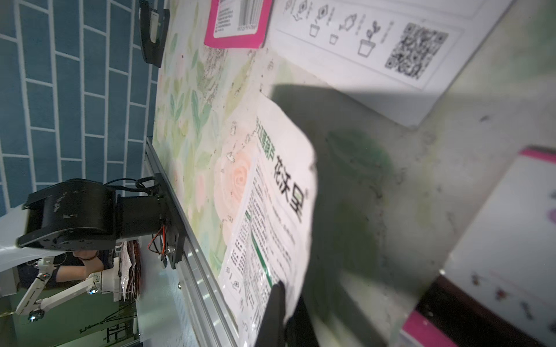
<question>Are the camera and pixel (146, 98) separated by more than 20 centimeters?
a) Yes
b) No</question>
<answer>a</answer>
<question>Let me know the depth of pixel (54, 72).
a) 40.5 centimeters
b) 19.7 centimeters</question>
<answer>a</answer>
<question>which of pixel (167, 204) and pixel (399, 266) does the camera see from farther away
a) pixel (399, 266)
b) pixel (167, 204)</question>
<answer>b</answer>
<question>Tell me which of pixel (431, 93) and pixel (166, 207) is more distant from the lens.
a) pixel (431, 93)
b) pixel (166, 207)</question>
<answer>b</answer>
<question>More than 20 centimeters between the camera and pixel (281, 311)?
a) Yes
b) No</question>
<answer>b</answer>
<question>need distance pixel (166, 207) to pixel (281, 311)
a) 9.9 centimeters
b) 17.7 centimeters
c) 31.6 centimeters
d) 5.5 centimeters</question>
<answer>c</answer>
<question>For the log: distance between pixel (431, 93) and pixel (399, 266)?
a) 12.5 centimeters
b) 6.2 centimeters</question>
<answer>b</answer>
